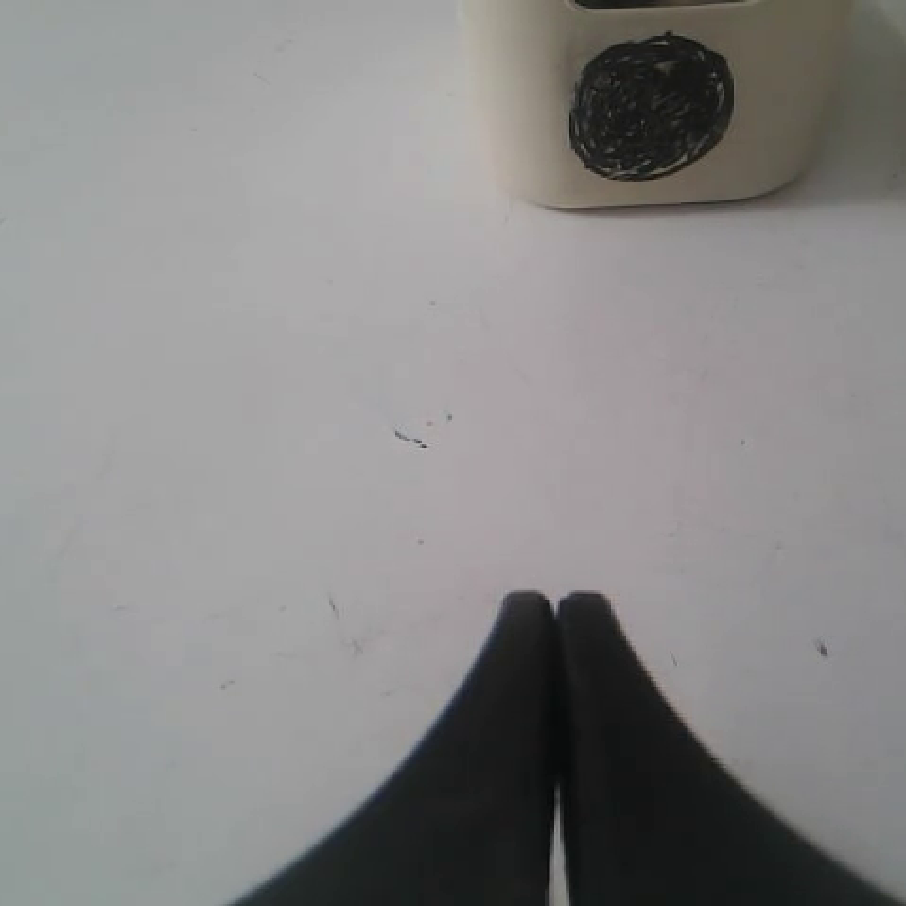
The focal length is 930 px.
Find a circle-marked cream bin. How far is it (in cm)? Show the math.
Position in the image: (693, 103)
Endpoints: (477, 104), (827, 104)
Span in pixels = 827 − 477 = 350 px
Real span ≈ 15.2 cm
Depth = focal length × real span ÷ span in pixels = 930 × 15.2 ÷ 350 = 40.4 cm
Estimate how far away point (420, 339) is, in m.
0.365
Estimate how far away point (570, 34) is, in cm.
35.9
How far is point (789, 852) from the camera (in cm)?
6.6
